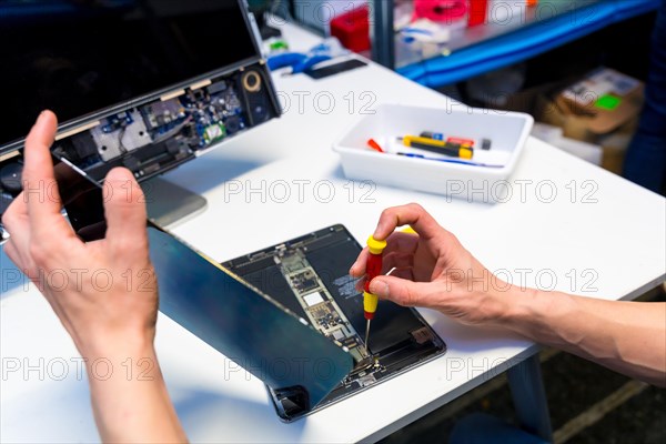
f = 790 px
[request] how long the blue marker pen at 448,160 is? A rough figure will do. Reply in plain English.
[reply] The true length of the blue marker pen at 448,160, not its pixel size, is 6 in.
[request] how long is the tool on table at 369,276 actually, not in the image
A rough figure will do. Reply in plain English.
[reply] The physical length of the tool on table at 369,276 comes to roughly 5 in.
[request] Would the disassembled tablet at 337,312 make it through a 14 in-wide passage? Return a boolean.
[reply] True
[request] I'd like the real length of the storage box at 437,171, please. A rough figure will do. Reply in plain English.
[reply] The length of the storage box at 437,171 is about 10 in.
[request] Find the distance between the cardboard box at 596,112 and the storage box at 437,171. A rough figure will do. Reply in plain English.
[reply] The actual distance between the cardboard box at 596,112 and the storage box at 437,171 is close to 36 in.
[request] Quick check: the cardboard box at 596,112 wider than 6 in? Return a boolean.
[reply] True
